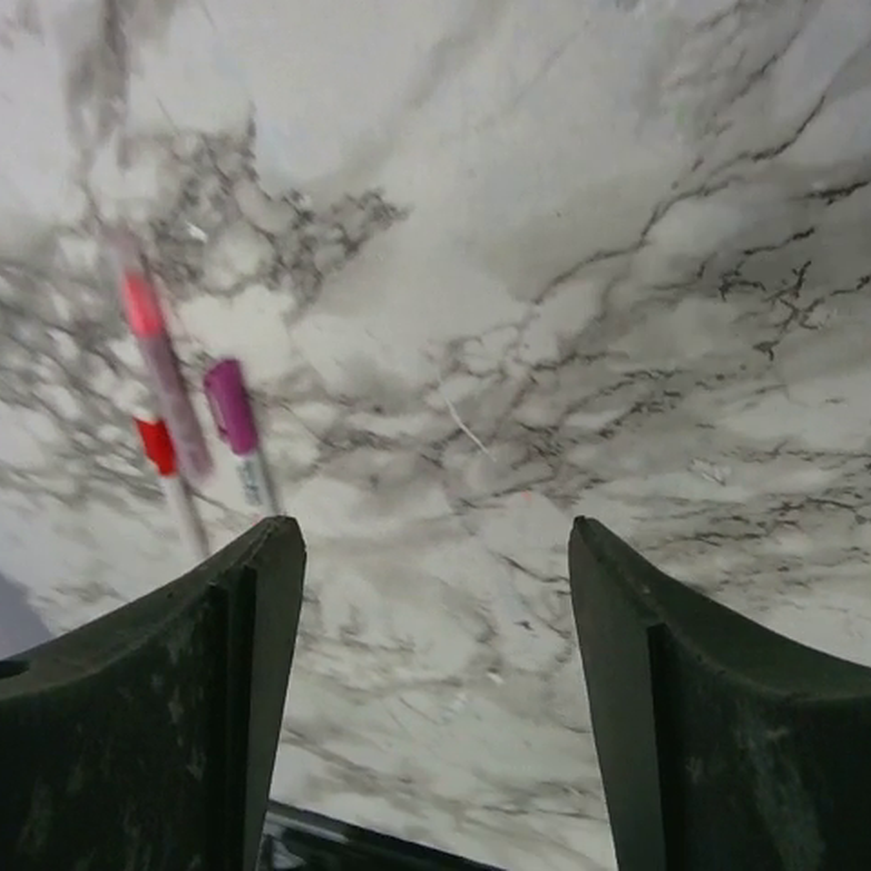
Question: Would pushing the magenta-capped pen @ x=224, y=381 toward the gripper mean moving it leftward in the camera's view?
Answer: no

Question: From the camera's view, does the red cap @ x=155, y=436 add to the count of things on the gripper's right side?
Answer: no

